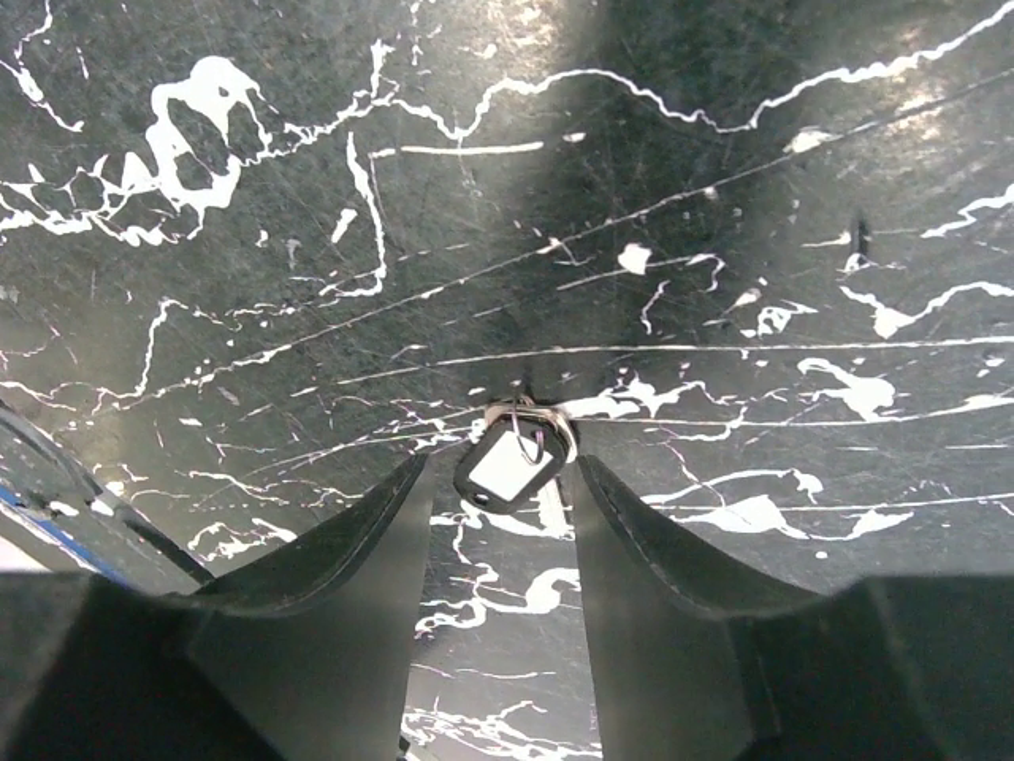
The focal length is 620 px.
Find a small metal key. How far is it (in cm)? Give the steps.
Pixel: (526, 444)
Edge pixels: (480, 439), (555, 478)
Size in pixels = sqrt((555 - 480)^2 + (478 - 439)^2) = 85 px
Physical size: about 2.3 cm
Distance from the camera = focal length * physical size / size in pixels = 620 * 2.3 / 85 = 16.8 cm
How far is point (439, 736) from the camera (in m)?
0.36
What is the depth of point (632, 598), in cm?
7.7
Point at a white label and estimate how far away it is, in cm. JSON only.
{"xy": [501, 471], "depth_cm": 17.5}
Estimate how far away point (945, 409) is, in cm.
12.5
